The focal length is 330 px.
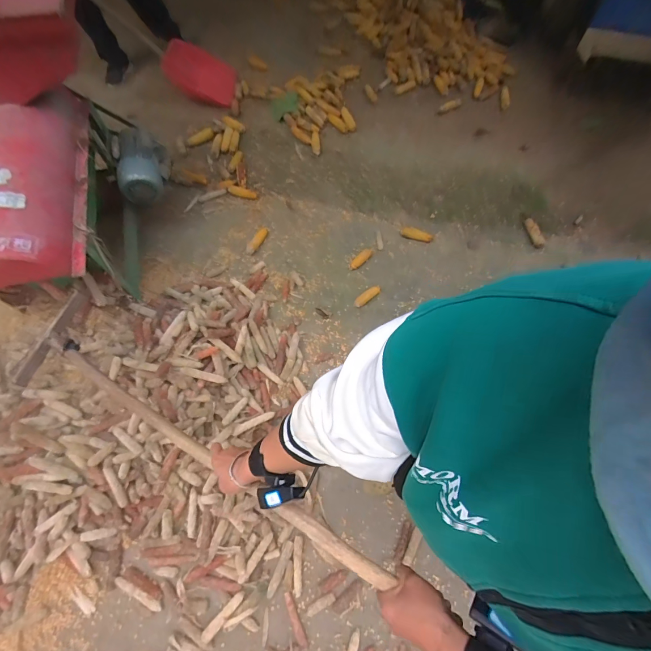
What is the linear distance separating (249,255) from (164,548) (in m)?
1.23

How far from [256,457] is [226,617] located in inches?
35.51

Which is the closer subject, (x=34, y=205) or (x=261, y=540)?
(x=34, y=205)

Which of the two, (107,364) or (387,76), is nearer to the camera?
(107,364)

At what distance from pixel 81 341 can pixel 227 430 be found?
2.021 feet

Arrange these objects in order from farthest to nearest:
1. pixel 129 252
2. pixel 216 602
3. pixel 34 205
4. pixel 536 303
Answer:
pixel 129 252
pixel 216 602
pixel 34 205
pixel 536 303

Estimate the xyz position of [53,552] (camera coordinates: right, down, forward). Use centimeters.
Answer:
(-87.0, 72.3, 105.8)

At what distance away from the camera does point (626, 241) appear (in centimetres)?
159.4

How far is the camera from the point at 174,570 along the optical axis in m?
1.09

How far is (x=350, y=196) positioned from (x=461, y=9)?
40.33 inches

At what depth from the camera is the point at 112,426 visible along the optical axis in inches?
45.28

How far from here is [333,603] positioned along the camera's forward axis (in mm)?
1069

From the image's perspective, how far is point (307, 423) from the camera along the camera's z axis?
382 millimetres

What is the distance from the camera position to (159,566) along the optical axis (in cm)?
109.6

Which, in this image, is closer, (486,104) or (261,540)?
(261,540)

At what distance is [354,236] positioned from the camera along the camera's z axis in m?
1.66

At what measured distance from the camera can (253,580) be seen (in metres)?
1.07

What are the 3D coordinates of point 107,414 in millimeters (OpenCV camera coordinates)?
(-785, 320, 1193)

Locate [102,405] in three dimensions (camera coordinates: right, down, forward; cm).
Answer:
(-80.0, 28.8, 118.7)

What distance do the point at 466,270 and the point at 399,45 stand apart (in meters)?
1.28

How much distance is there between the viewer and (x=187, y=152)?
182.7cm

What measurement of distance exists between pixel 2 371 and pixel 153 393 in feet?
1.77

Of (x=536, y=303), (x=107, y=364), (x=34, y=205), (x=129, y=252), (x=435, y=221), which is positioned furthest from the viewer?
(x=435, y=221)
